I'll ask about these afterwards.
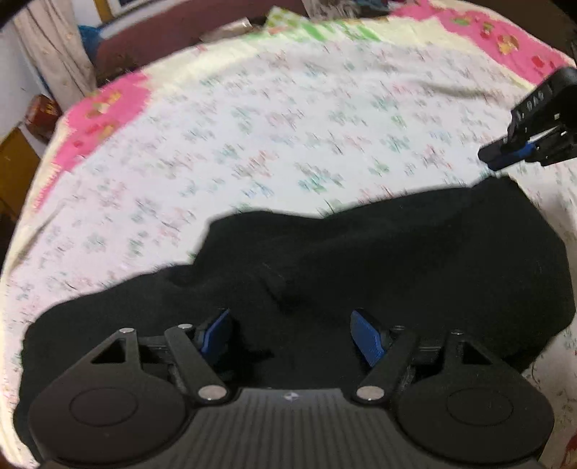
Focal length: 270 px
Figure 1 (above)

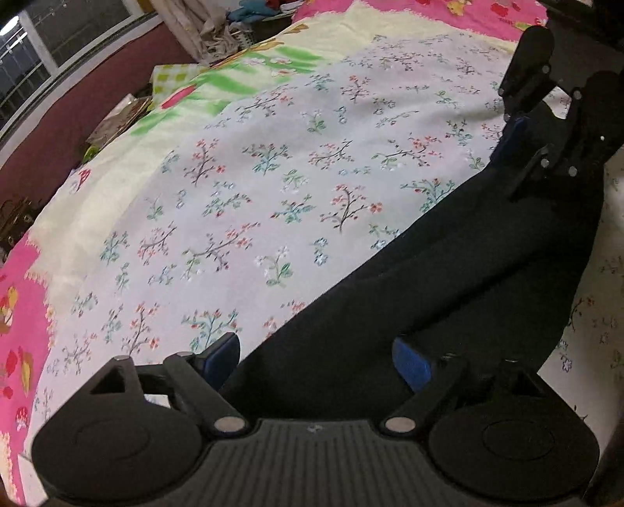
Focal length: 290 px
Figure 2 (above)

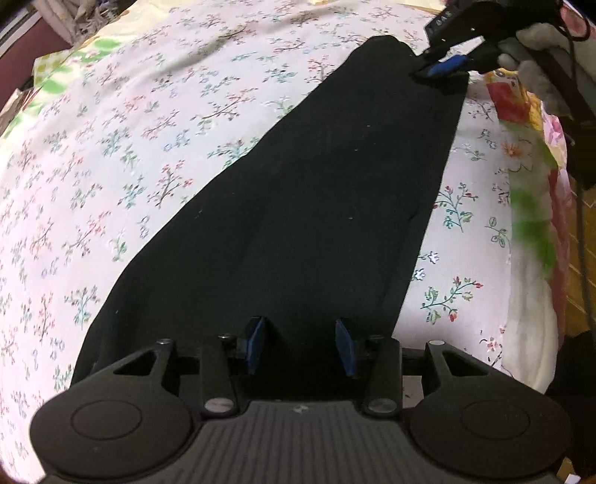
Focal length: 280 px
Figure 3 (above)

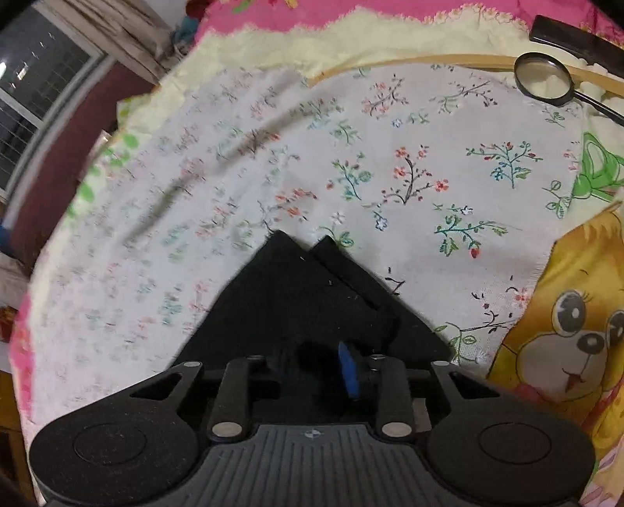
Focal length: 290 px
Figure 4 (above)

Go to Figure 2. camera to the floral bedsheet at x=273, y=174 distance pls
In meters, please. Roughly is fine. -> 0.29
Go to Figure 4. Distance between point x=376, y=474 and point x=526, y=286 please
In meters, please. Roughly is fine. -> 0.14
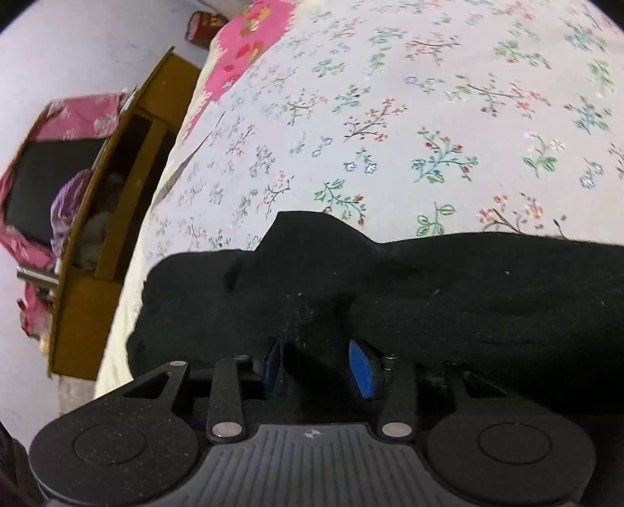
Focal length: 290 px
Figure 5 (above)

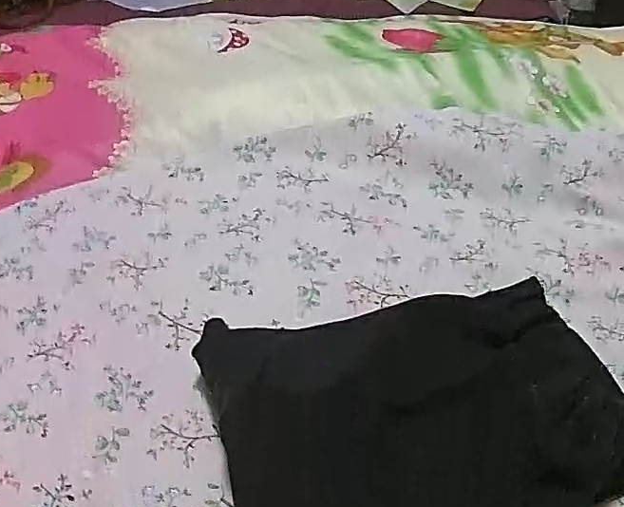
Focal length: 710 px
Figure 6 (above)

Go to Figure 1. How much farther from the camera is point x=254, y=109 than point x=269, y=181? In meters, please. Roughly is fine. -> 0.10
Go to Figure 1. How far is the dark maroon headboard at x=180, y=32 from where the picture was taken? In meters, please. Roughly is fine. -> 1.25
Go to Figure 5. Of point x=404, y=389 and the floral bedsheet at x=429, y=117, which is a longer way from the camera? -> floral bedsheet at x=429, y=117
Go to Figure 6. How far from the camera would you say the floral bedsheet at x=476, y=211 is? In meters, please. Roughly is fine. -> 0.72
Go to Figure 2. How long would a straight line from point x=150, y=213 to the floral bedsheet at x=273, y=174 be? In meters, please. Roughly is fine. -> 0.16
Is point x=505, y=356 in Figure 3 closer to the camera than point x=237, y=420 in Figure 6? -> yes
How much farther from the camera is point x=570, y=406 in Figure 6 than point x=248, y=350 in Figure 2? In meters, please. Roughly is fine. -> 0.19
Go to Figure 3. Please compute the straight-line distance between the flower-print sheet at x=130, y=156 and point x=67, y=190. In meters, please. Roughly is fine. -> 0.11
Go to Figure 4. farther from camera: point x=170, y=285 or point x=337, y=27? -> point x=337, y=27
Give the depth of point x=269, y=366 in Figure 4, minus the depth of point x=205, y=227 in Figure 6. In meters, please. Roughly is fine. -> -0.56
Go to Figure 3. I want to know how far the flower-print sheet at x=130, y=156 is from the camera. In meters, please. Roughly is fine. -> 0.27
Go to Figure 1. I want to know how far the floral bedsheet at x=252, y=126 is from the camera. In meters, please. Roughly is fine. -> 0.35
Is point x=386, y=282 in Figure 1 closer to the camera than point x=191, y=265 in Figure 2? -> yes
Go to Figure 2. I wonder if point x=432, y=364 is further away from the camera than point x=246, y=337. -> no
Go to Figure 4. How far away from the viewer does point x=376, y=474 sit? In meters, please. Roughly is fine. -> 0.04
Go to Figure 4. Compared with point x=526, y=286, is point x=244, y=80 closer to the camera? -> no
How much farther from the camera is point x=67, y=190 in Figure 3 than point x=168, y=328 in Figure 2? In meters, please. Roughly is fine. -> 0.04
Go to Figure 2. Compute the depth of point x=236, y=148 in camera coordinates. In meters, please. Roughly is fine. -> 0.31
